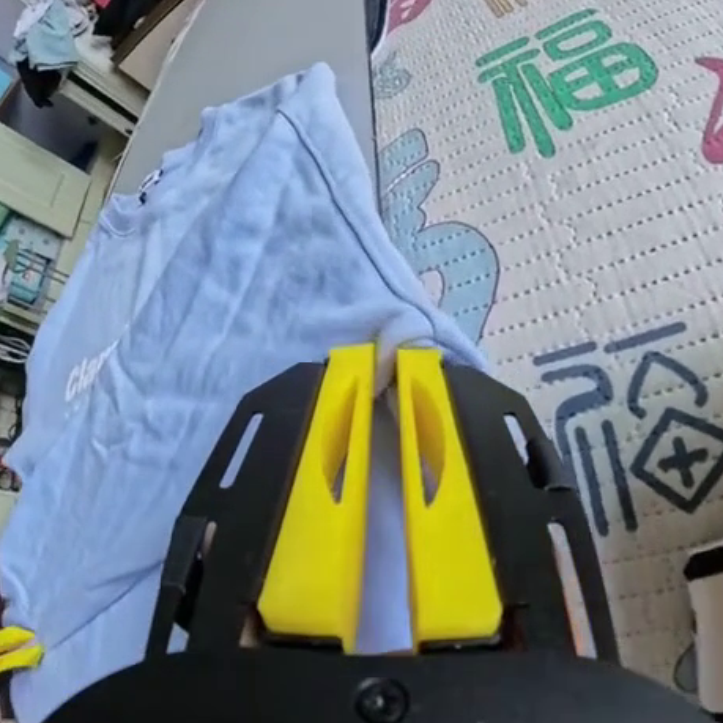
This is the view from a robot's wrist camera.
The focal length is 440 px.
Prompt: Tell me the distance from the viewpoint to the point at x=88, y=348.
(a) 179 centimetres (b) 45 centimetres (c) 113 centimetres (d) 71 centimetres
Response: b

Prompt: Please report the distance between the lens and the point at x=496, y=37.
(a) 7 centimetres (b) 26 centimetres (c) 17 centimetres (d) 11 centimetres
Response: b

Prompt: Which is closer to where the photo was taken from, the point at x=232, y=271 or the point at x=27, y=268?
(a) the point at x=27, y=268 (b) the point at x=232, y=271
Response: b

